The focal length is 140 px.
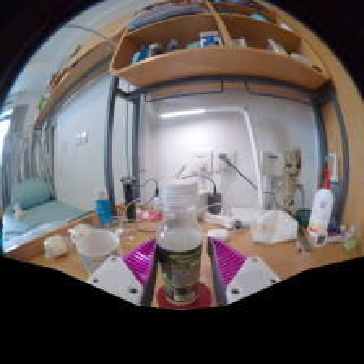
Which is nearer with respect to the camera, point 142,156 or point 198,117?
point 198,117

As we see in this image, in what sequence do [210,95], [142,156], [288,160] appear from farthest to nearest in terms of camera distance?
[142,156]
[210,95]
[288,160]

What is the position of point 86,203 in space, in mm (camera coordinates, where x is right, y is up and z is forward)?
(-695, -165, 846)

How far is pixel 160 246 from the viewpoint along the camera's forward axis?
0.115 m

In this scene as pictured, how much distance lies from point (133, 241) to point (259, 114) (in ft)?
2.053

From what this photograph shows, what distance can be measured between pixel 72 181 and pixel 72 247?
2.953 feet

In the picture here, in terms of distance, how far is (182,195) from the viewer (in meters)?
0.112

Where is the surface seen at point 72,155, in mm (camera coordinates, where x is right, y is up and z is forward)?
(-872, 205, 847)

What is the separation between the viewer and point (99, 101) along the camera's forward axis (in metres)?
0.697

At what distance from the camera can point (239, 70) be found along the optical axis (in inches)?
12.73

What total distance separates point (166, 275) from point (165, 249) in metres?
0.040

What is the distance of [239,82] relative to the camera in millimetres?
366

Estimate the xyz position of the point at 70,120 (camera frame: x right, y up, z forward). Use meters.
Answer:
(-0.959, 0.514, 0.827)

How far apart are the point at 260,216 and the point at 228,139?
323mm

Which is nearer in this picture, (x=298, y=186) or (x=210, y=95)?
(x=298, y=186)

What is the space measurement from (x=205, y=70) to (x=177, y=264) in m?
0.506

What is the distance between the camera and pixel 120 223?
0.395 m

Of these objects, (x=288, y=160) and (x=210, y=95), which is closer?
(x=288, y=160)

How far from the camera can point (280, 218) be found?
30.1 centimetres

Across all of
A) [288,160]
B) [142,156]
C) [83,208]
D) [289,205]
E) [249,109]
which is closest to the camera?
[288,160]

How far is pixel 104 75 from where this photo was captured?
663 mm

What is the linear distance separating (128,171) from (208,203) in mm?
421

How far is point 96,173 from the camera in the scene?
2.508 ft
